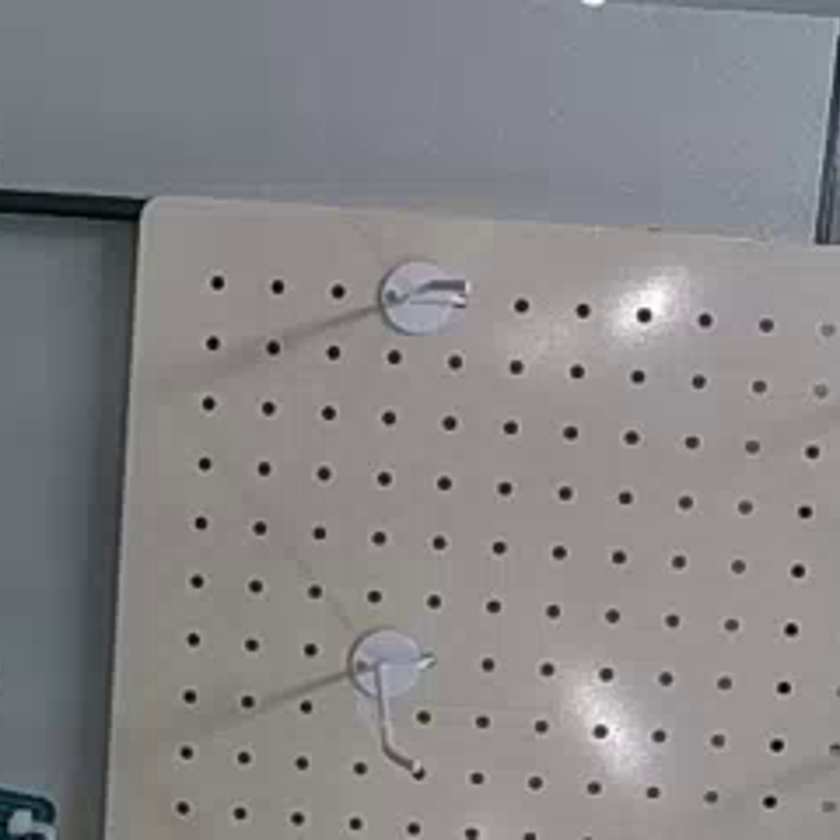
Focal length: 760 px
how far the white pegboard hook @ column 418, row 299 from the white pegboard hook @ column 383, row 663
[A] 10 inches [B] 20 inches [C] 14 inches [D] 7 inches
D
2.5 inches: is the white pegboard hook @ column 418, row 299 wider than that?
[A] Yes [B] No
B
